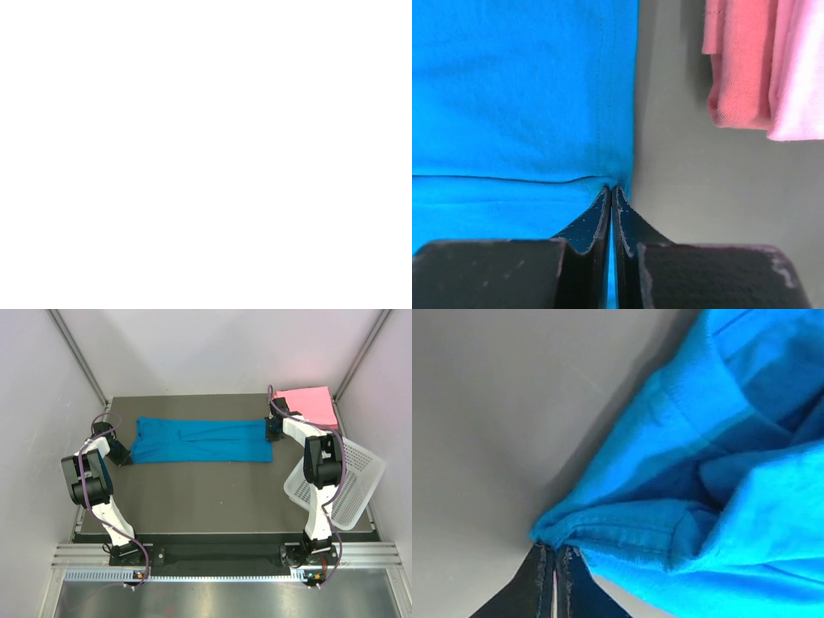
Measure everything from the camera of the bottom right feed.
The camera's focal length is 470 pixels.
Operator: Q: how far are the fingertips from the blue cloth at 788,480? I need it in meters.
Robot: 0.074
